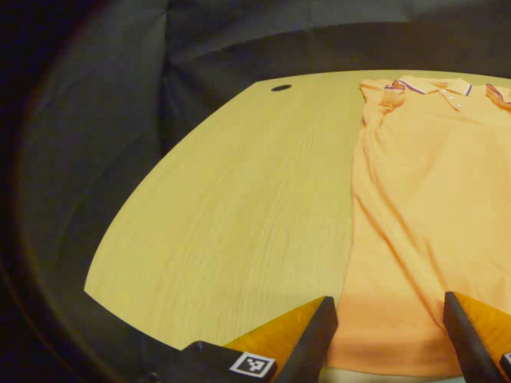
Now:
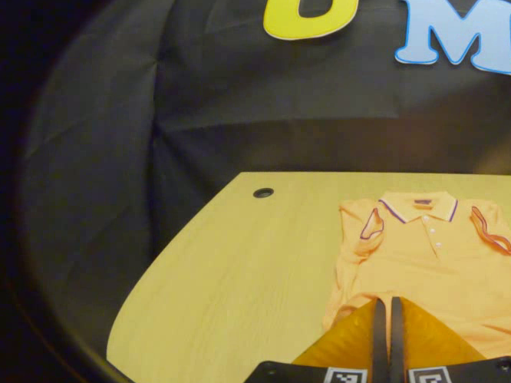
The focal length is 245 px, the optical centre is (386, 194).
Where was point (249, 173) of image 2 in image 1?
[263, 81]
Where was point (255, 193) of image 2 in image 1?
[271, 89]
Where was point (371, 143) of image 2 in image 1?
[384, 46]
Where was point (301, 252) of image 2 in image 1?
[325, 115]
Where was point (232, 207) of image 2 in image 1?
[247, 103]
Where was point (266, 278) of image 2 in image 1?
[290, 133]
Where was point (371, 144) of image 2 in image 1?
[385, 47]
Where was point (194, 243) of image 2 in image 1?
[212, 129]
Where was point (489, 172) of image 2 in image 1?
[498, 75]
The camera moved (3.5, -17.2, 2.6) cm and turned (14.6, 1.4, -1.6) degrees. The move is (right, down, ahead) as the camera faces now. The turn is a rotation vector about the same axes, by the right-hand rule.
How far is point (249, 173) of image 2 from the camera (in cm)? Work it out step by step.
In image 1: (263, 81)
Lens distortion: too large to triangulate
Depth by eye ≈ 72.2 cm
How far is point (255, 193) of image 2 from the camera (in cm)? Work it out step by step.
In image 1: (271, 89)
Lens distortion: too large to triangulate
Depth by eye ≈ 59.9 cm
